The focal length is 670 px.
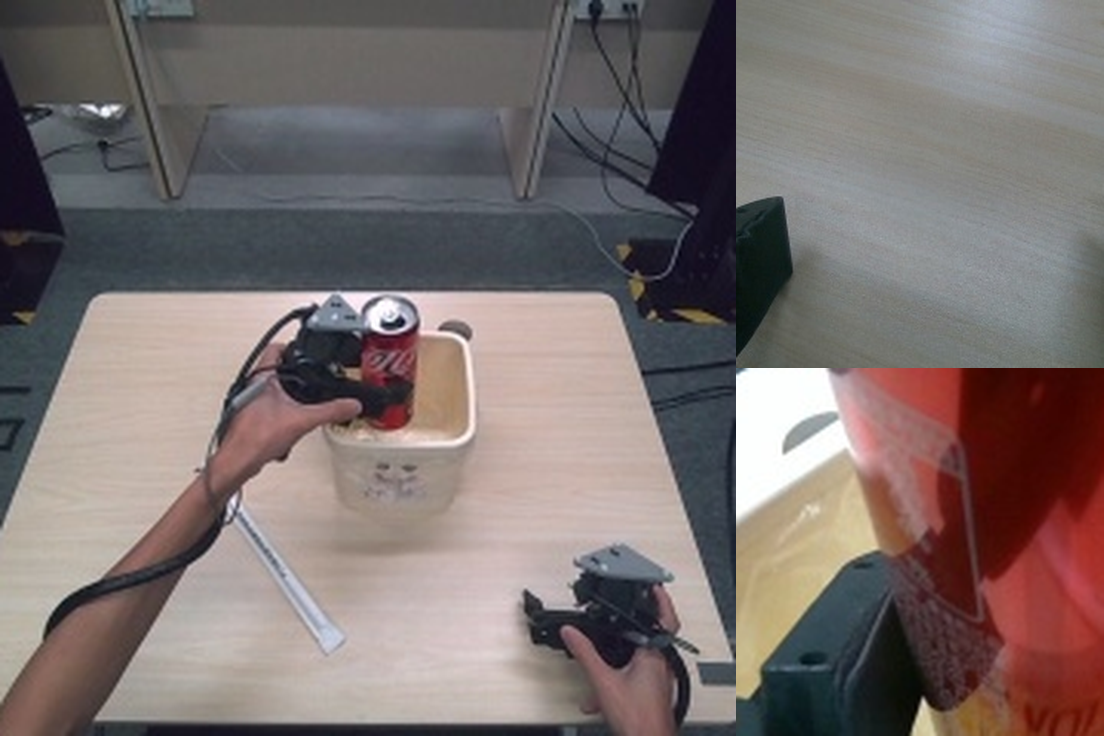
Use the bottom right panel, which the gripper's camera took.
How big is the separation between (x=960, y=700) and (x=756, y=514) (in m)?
0.094

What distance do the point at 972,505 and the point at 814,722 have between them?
0.115ft

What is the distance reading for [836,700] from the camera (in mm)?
74

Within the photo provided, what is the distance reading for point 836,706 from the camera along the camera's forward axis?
7.4 centimetres

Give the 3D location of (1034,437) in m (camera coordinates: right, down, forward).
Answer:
(0.008, -0.008, 0.044)

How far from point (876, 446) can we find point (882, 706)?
0.040 m

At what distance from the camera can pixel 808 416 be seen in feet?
1.318

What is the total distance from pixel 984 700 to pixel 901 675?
0.022 meters

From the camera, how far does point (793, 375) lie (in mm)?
425

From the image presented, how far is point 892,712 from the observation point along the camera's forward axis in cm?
8.7

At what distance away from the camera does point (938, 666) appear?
2.96 inches

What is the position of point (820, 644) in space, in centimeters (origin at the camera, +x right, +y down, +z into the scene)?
(-1.1, 1.0, 8.0)

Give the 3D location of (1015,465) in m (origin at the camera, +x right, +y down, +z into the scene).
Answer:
(0.007, -0.006, 0.046)

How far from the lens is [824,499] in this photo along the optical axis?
16.9 cm

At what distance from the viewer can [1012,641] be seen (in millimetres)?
61

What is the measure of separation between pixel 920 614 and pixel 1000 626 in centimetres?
1.2

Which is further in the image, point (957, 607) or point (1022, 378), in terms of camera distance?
point (957, 607)

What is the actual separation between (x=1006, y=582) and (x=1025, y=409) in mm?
17

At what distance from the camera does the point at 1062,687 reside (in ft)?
0.205
